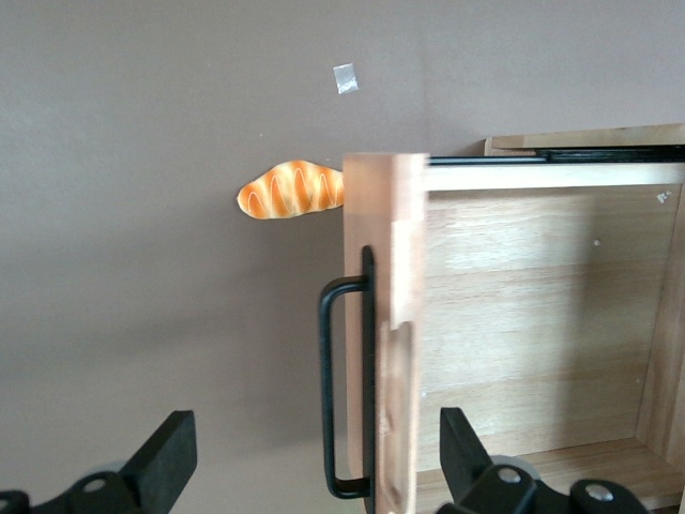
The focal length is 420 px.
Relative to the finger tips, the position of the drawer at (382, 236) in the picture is higher.
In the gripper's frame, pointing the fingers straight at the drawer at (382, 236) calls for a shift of 3 centimetres right and 6 centimetres up.
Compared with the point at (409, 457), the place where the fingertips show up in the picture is higher.
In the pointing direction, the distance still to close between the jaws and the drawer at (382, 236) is 8 centimetres.
